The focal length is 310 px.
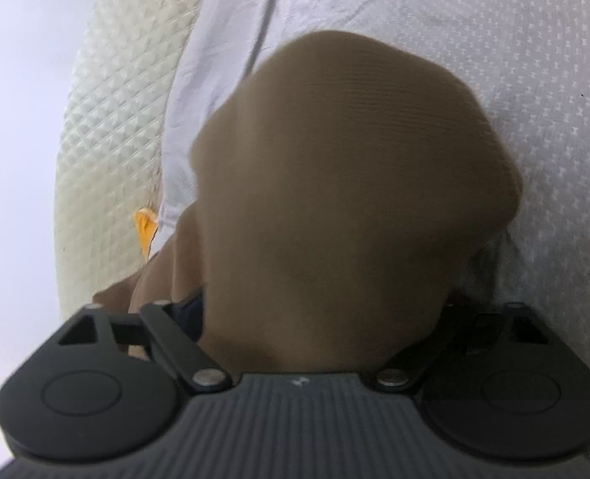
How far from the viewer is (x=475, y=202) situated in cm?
6.2

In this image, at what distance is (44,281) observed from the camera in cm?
99.9

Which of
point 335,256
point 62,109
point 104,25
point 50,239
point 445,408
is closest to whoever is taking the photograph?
point 445,408

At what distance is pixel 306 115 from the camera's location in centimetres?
6.5

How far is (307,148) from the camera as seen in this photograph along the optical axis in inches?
2.61

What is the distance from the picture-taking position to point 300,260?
71 mm

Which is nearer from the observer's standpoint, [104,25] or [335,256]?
[335,256]

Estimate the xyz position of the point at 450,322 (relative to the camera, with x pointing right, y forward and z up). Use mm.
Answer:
(44, 79, -24)

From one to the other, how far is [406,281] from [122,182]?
1010 mm

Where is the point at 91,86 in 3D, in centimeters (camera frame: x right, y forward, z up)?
(-64.2, 73.8, 46.0)

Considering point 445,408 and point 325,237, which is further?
point 325,237

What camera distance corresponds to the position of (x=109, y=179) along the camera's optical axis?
2.831 ft

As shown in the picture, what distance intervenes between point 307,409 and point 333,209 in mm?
41

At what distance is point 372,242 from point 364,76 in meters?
0.037

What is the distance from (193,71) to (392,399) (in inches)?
26.29

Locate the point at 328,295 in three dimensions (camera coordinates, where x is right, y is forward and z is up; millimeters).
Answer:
(8, 70, -13)

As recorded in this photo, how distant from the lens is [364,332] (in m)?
0.069

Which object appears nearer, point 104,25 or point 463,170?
point 463,170

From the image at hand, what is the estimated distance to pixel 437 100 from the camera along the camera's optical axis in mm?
61

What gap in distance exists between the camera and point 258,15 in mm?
479

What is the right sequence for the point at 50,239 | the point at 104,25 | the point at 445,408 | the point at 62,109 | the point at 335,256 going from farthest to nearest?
the point at 50,239, the point at 62,109, the point at 104,25, the point at 335,256, the point at 445,408

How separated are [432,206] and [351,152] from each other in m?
0.021

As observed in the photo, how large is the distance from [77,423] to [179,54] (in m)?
0.991
